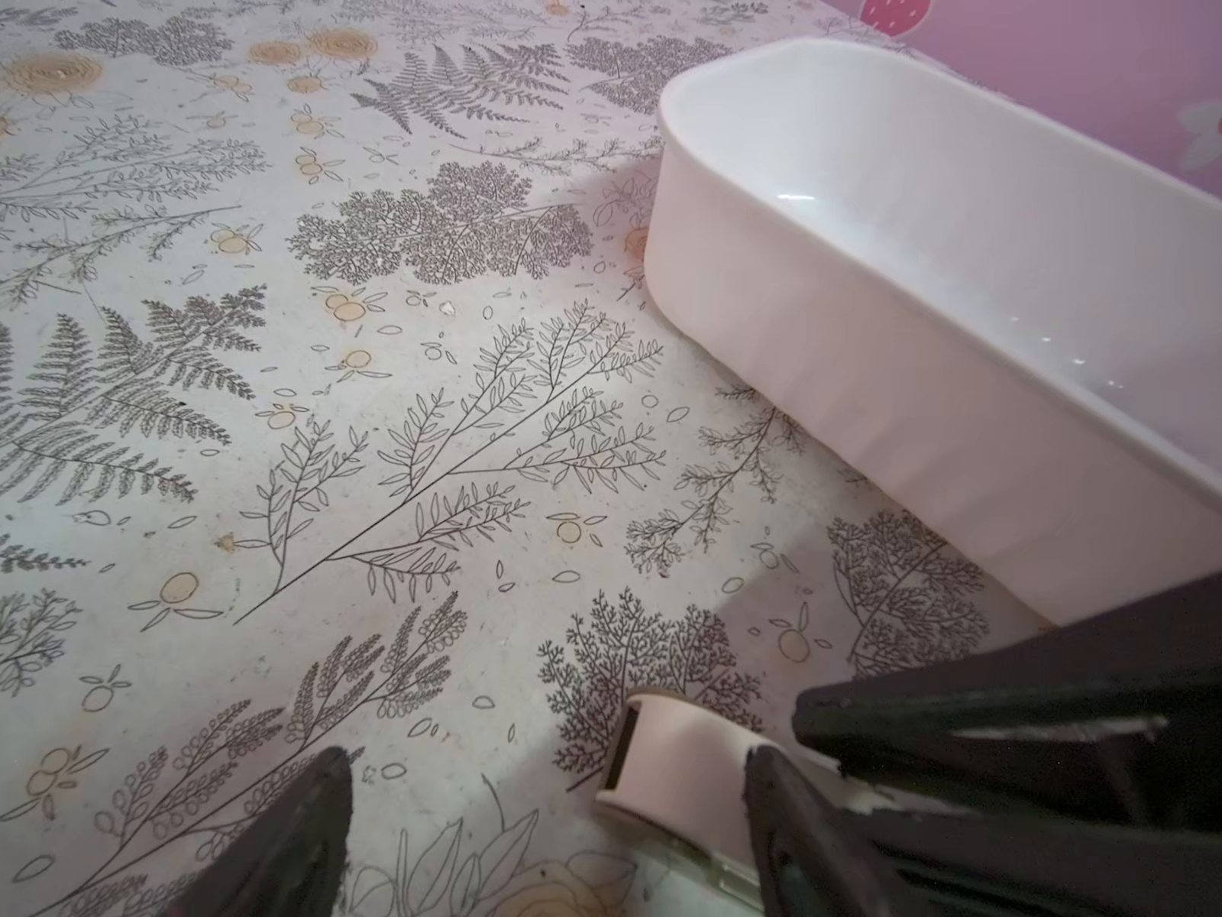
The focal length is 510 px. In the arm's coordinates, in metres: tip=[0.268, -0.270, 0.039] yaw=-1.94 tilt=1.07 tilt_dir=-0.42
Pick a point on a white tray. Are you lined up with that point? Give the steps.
White tray: at (1019, 319)
Spot straight below the gripper: (534, 797)
Error right in the image ≈ 0.220 m
Error up in the image ≈ 0.176 m
Image right, in the arm's axes = (cos(yaw), sin(yaw)) = (cos(-1.94), sin(-1.94)) = (-0.361, -0.933)
Image up, in the arm's axes = (-sin(yaw), cos(yaw)) = (0.933, -0.361)
Move = error right × image right + error up × image up = 0.220 × (-0.361, -0.933) + 0.176 × (0.933, -0.361) = (0.085, -0.269) m
New position = tip + move = (0.268, -0.270) + (0.085, -0.269) = (0.353, -0.539) m
Distance to move = √(0.085² + (-0.269)²) = 0.282 m
Lined up (within 0.02 m)? 0.282 ≥ 0.02, so no
